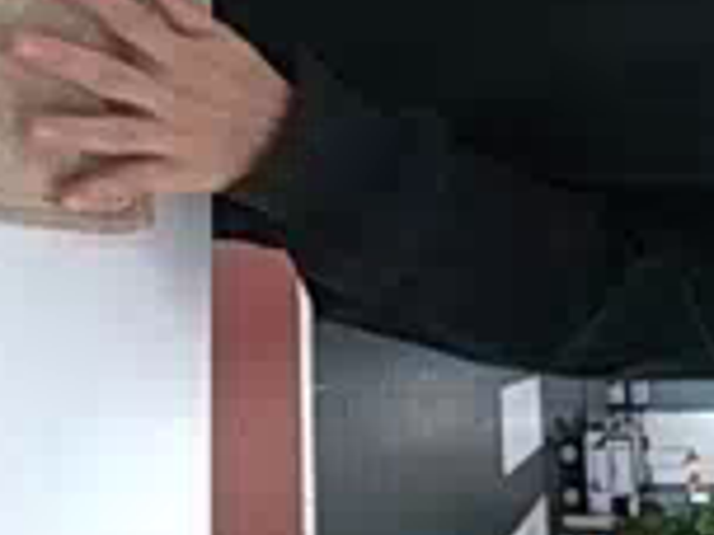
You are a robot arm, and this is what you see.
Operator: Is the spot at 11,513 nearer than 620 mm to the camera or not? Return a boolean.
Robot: true
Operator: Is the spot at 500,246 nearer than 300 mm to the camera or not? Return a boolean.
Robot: false
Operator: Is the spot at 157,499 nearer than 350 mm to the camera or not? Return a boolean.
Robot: false
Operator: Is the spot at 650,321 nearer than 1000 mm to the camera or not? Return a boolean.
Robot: true
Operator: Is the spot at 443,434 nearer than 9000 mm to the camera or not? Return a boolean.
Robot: true
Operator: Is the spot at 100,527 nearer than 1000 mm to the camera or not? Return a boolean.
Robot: true
